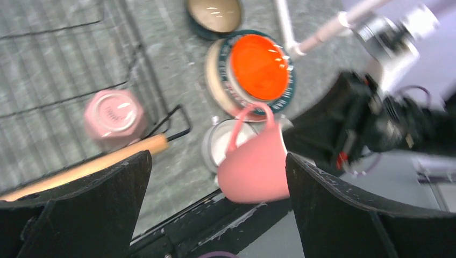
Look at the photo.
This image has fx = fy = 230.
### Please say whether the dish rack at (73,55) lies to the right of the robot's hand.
no

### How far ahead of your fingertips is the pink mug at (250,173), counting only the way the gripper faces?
about 45 mm

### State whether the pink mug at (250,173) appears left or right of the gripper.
right

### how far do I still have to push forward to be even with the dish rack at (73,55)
about 264 mm

